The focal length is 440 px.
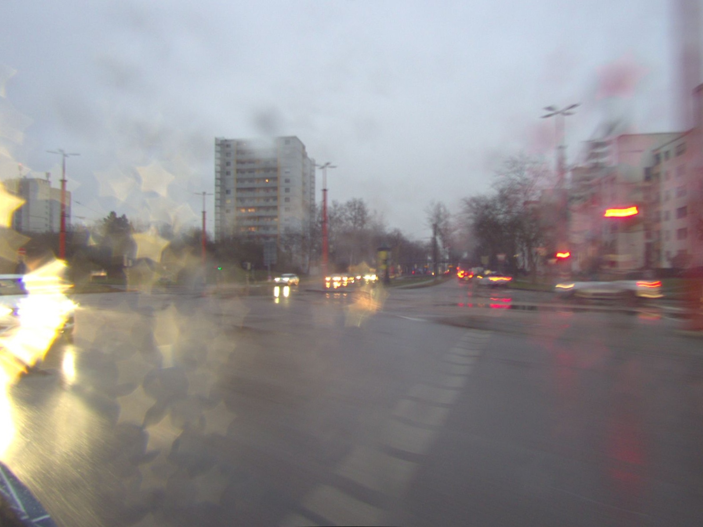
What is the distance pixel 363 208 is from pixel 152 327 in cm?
6209

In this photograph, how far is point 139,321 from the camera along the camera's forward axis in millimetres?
13649

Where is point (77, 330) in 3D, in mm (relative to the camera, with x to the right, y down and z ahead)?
(-7334, 1732, 11760)

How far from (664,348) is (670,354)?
0.63 metres

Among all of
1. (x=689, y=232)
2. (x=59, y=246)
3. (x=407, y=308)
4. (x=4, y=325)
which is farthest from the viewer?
(x=59, y=246)

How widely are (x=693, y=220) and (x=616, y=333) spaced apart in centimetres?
279

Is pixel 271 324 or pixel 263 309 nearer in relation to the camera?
pixel 271 324

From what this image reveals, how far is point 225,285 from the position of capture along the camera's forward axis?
77752 mm

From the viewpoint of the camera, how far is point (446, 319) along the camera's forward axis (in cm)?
1249

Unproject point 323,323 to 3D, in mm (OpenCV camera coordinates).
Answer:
(-819, 1698, 12772)

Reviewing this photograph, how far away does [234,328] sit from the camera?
450 inches

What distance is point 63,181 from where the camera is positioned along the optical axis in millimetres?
40475

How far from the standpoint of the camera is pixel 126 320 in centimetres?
1398

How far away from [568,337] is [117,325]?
12.1m

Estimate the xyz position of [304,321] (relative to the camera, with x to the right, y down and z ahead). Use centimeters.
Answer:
(-139, 167, 1307)

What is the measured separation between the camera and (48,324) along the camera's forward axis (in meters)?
11.1

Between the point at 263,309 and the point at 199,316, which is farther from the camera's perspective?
the point at 263,309

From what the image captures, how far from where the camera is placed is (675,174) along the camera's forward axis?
195ft

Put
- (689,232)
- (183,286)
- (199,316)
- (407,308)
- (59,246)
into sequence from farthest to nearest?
(183,286), (59,246), (407,308), (199,316), (689,232)

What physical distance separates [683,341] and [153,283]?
81.1 m

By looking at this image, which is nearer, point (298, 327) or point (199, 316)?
point (298, 327)

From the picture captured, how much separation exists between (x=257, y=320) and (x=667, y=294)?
35.1 feet

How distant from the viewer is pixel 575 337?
9.07m
